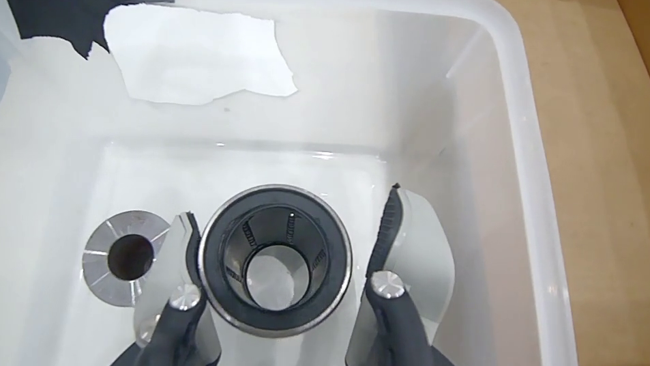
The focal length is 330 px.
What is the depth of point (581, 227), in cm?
18.9
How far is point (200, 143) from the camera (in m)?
0.196
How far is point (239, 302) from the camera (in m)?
0.104
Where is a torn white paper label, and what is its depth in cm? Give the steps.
Location: (195, 61)
Edge pixels: (112, 54), (281, 54)
Apparent size = 281 − 112 = 169 px
True size ≈ 7.1 cm
Depth = focal length × true size ÷ apparent size = 330 × 7.1 ÷ 169 = 13.9 cm
